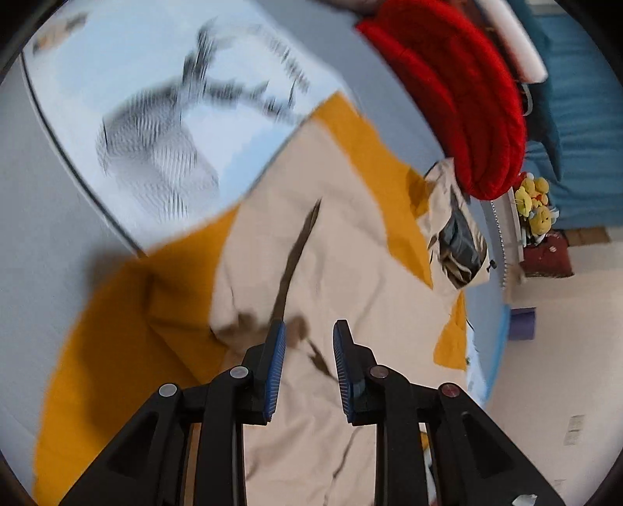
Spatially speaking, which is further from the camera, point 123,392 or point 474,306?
point 474,306

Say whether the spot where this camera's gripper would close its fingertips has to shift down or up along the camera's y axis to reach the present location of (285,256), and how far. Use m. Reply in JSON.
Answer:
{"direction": "up", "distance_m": 0.041}

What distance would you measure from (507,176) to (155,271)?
0.753 metres

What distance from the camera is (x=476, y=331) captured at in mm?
612

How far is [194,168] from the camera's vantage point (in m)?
0.153

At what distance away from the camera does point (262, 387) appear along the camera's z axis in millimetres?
75

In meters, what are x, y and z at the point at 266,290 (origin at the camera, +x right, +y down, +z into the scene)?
(-0.029, 0.017, 0.160)

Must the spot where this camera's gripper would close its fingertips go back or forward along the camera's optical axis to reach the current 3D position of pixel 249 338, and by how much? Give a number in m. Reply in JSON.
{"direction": "forward", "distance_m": 0.026}

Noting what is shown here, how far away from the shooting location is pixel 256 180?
185 mm

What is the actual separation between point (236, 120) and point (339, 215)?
123 mm

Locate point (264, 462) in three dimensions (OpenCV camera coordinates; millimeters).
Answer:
(-43, 189, 169)

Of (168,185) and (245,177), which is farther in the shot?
(245,177)

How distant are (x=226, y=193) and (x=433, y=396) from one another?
0.179 metres

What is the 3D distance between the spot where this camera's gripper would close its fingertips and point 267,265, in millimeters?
53

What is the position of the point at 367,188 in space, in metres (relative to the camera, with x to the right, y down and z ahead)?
(0.055, -0.072, 0.216)

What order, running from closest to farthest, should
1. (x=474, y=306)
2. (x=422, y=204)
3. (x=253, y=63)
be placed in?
(x=253, y=63) → (x=422, y=204) → (x=474, y=306)

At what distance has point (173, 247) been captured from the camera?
120mm

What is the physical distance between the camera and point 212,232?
5.46 inches

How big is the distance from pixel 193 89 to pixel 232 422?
0.229 meters

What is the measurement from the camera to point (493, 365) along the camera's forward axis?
844mm

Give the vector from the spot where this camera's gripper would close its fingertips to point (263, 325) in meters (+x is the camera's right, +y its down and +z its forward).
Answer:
(-0.032, 0.008, 0.030)

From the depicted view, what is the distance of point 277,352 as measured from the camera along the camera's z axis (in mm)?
96

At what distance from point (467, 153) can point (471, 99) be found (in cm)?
15.6

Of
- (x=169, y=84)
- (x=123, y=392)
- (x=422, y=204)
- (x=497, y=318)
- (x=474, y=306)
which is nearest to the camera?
(x=123, y=392)

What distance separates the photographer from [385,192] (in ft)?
0.797

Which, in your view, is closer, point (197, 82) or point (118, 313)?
point (118, 313)

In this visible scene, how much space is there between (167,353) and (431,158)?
0.568m
